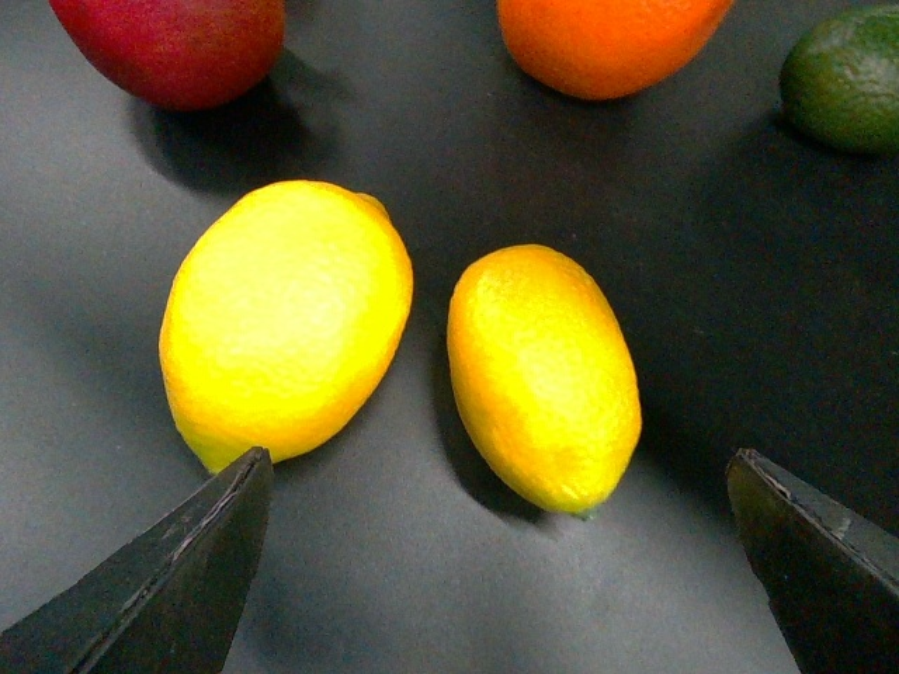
Query: Nudge the lemon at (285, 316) a little leftward in the picture: are the orange at (594, 49) and the lemon then further apart or closer together?
Result: further apart
Query: Would the orange at (594, 49) take up more of the picture if it were relocated to the lemon's position?
Result: yes
Query: If the photo is flipped horizontally, on which side of the lemon would the orange at (594, 49) appear: right or left?
Result: left
Query: If you cropped rows off the bottom of the photo one at a time, which of the orange at (594, 49) or the lemon would disappear first?
Result: the lemon
Query: Assuming identical actual sizes, which would cover fewer pixels: the lemon or the orange at (594, 49)?
Result: the orange
